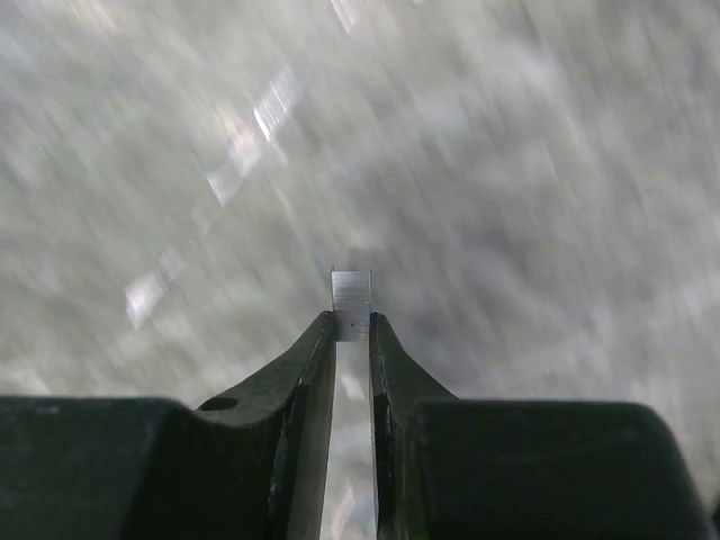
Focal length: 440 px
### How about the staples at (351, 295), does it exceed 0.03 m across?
no

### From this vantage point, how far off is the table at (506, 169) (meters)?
0.143 m

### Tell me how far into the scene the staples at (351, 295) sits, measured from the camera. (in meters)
0.146 m

